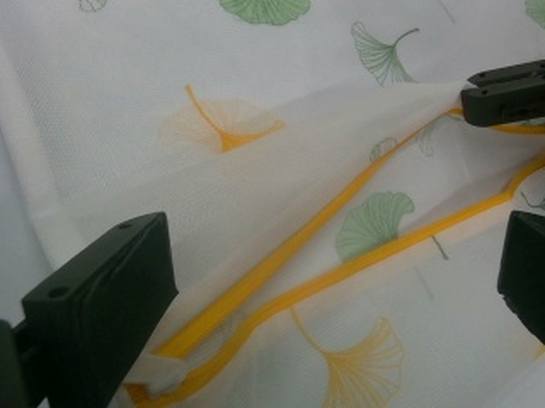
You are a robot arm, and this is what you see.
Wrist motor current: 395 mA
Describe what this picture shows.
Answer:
Black gripper parts surround a sheer white fabric item with yellow edging and green and yellow ginkgo leaf designs, its edges held apart.
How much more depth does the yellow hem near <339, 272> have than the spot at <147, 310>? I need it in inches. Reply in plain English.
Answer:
About 3.1 inches.
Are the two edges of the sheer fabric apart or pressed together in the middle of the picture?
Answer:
Spread apart
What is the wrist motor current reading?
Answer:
The wrist motor current is 395 mA.
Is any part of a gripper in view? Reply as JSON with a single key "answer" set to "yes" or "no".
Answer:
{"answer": "yes"}
